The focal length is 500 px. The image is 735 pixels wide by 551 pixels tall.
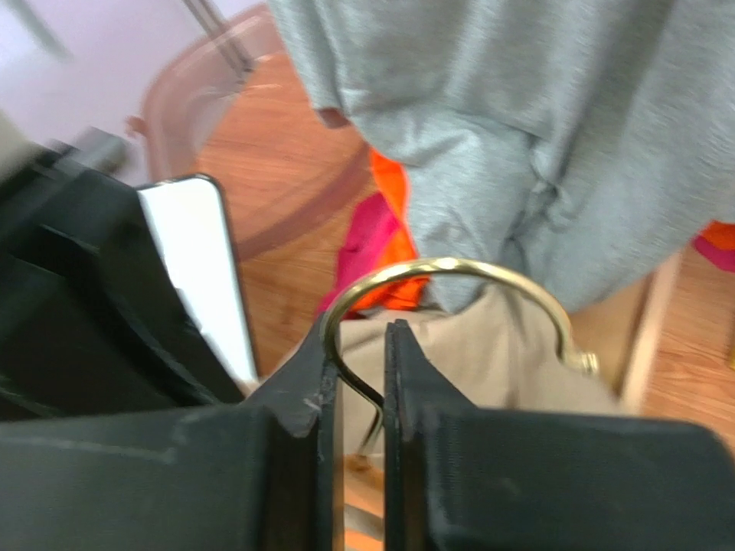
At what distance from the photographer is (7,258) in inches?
3.94

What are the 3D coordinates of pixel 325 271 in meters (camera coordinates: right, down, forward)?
(-0.052, -0.005, 0.623)

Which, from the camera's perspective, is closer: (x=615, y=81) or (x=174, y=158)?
(x=615, y=81)

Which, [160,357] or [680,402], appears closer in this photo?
[160,357]

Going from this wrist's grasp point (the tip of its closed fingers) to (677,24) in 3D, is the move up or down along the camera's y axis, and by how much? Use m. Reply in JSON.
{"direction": "up", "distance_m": 0.120}

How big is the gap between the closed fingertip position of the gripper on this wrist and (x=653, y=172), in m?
0.208

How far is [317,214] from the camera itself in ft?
1.865

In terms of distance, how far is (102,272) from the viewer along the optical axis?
0.365 feet

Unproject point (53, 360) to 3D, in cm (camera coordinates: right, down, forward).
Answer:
(-6.6, 1.8, 10.3)

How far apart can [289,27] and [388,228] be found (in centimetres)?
19.8

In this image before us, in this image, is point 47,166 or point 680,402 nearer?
point 47,166

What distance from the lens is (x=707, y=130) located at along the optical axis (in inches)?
8.44

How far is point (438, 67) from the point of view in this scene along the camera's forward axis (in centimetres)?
38.4

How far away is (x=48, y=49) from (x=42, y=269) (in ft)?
2.429

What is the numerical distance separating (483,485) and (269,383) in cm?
6.6

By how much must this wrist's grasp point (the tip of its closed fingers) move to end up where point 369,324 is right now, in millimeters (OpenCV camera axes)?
(2, 30, 330)

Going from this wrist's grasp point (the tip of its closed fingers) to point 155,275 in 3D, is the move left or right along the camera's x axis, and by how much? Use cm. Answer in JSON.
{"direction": "left", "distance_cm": 5.5}

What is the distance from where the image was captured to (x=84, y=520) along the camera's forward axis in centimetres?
3.0

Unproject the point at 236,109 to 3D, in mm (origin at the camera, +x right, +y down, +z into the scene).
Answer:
(-222, -282, 837)

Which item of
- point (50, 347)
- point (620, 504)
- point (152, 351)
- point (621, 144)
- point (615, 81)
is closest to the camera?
point (620, 504)

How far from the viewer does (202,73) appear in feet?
2.610

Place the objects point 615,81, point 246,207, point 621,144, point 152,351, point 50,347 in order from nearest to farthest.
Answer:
point 50,347 < point 152,351 < point 615,81 < point 621,144 < point 246,207

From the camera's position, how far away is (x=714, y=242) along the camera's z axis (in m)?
0.304

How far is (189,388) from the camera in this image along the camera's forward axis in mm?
140

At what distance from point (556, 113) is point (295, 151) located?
496mm

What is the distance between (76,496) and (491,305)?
1.345 feet

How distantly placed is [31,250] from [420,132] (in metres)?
0.365
